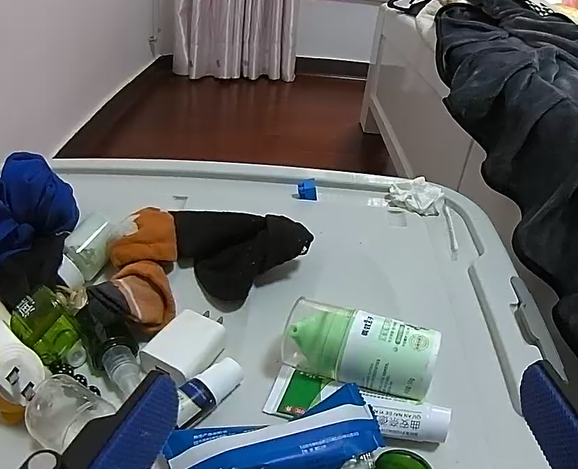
camera-to-grey bin lid at [415, 258] distance: 37.7 centimetres
the white tissue wad at [416, 194] rearward offset from the crumpled blue packet at [269, 456]: 23.5 centimetres
dist the grey bin lid at [415, 258] to the white tissue wad at [416, 194]: 8.4 centimetres
Euclidean the surface at [440, 217]–the surface at [328, 434]: 29.6 centimetres
the surface at [391, 195] depth: 44.6 centimetres
